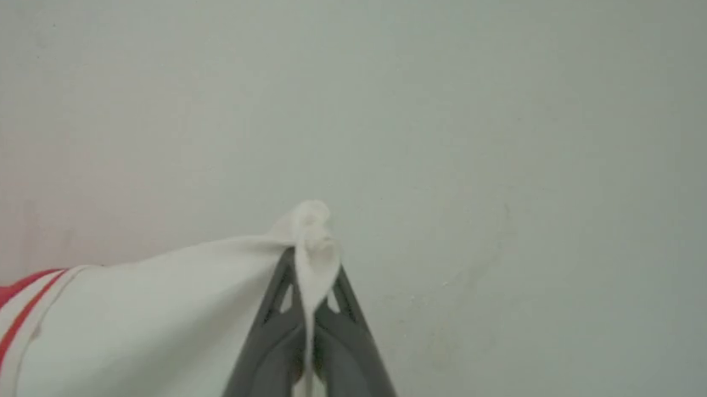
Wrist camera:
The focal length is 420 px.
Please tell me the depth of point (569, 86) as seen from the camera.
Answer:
18.9 centimeters
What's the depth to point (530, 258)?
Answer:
20.4 centimeters
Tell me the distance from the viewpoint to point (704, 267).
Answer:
20.9 centimeters
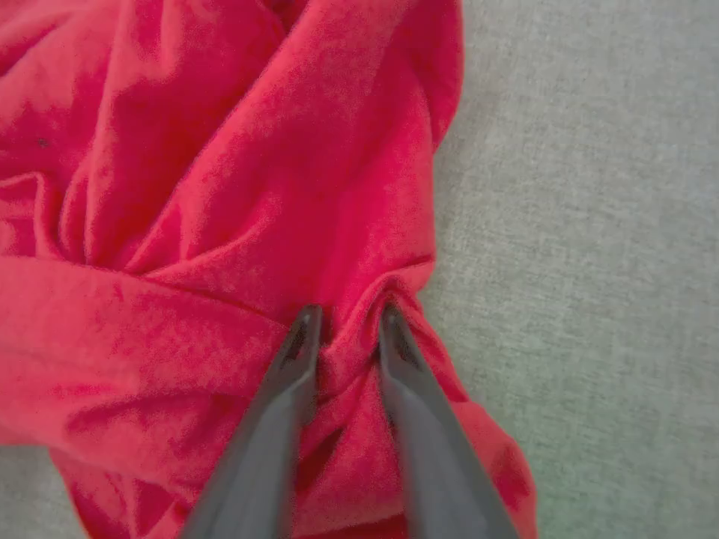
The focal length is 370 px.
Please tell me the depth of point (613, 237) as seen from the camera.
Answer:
11.4 centimeters
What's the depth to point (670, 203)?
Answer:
11.7 centimeters
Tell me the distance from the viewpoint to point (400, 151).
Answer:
10.8 centimeters
